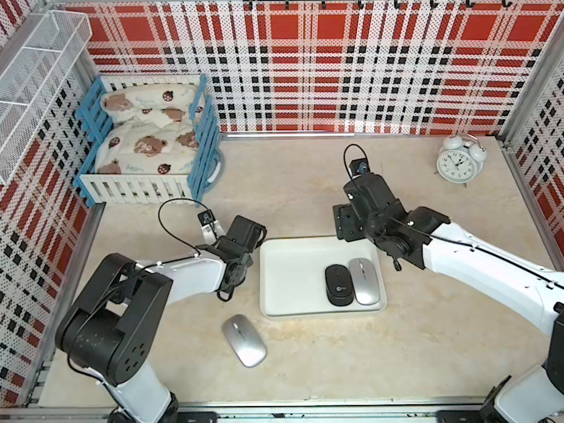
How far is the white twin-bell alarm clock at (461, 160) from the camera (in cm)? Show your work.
True span ≈ 13.9 cm
Edge pixels: (453, 184), (469, 135)
Apparent span = √((469 - 453)² + (184 - 135)²) = 52 px
Focal length ≈ 410 px
Distance = focal length × true span / apparent span = 410 × 13.9 / 52 = 109.6 cm
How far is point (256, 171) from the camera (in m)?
1.15
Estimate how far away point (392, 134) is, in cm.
127.7
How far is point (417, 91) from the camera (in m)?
1.17
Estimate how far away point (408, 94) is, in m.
1.18
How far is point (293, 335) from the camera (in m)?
0.87
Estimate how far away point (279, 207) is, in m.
1.09
